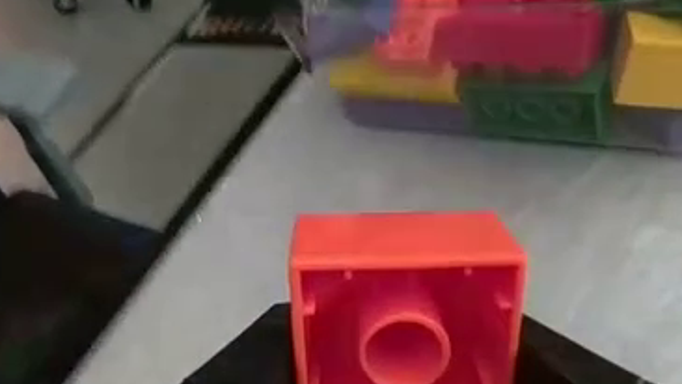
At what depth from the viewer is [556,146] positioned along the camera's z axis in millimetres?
301

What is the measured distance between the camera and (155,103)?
1.876 meters

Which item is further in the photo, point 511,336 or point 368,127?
point 368,127

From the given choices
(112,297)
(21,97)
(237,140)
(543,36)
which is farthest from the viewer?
(21,97)

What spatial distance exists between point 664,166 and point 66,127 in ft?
6.509

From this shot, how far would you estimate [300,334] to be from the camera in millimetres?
84

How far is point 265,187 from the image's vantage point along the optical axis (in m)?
0.357

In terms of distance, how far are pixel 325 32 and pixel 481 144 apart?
0.099m

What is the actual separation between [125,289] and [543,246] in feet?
0.746

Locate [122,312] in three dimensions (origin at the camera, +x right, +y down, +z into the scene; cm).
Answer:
(-12.1, 6.7, 32.9)

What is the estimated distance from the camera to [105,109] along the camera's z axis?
1946 mm

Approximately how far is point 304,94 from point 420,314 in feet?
1.112

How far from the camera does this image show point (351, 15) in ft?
0.978

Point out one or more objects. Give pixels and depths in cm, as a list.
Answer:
- block [405,368]: 8.7 cm

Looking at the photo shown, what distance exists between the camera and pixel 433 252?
86 mm

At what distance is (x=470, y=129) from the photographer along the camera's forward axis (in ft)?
1.052

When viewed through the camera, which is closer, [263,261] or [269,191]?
[263,261]

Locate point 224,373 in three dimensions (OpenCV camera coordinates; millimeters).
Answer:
(-15, 23, 74)
